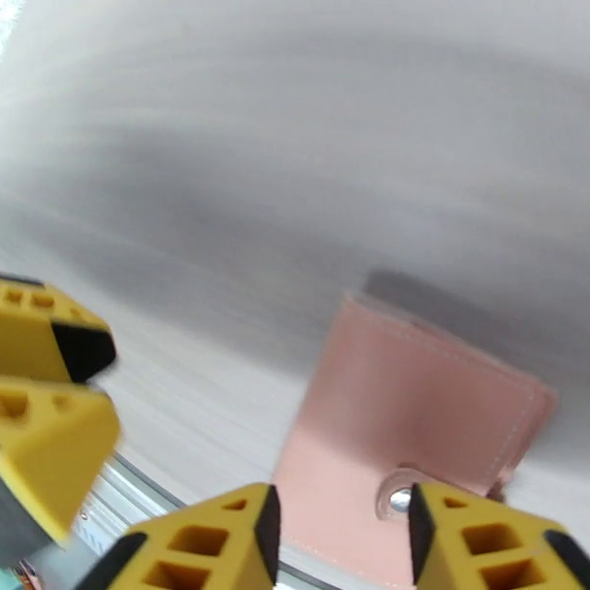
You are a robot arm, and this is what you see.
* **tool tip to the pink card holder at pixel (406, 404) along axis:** 4.5 cm
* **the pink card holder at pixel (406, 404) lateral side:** Right
